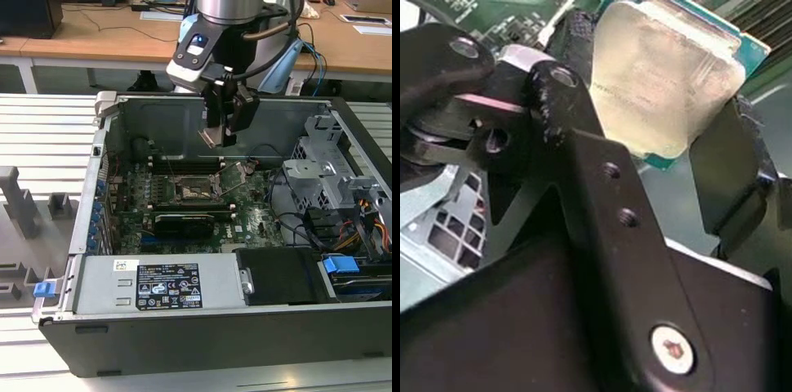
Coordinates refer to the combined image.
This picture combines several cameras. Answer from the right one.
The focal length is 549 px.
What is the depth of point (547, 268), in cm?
7.4
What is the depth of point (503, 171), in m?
0.113
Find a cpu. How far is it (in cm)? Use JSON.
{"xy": [662, 80], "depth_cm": 14.7}
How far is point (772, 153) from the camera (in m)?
0.281
